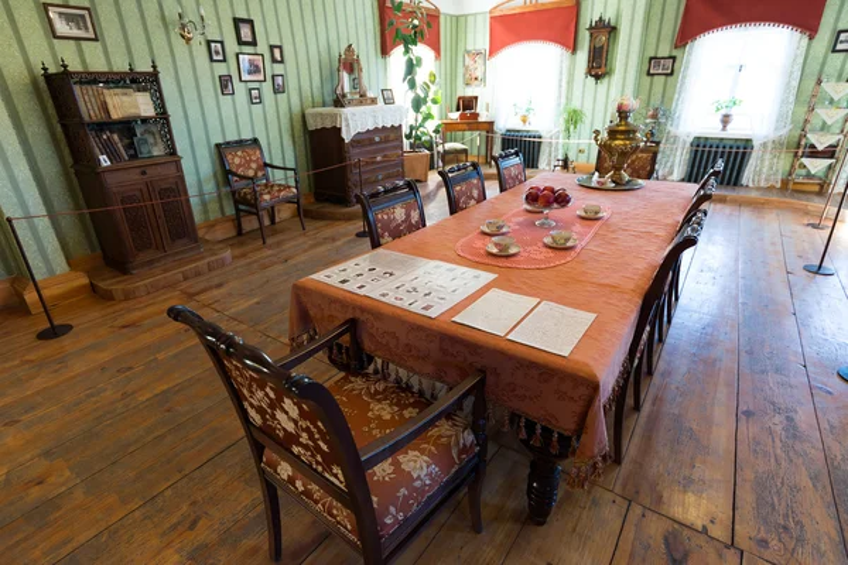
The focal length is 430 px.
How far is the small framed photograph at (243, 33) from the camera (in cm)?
421.1
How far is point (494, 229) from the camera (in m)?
2.04
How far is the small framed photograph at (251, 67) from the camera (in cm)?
435.5
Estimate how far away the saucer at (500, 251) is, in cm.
177.8
